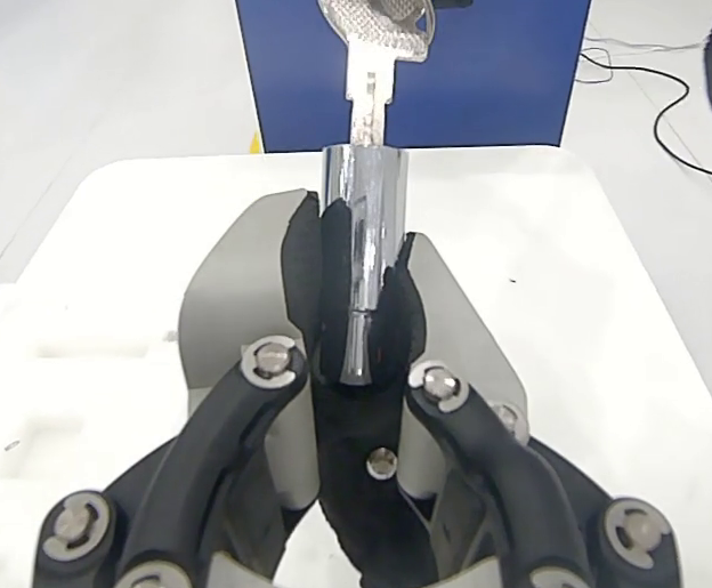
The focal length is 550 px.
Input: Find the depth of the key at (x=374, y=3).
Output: Roughly 118 millimeters from the viewpoint.
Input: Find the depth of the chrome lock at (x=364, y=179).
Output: Roughly 113 millimeters from the viewpoint.
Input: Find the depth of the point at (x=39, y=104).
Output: Roughly 2055 millimeters from the viewpoint.
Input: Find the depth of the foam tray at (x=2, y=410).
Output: Roughly 390 millimeters from the viewpoint.
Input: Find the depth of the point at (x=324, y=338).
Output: Roughly 112 millimeters from the viewpoint.
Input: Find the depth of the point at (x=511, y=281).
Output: Roughly 496 millimeters from the viewpoint.
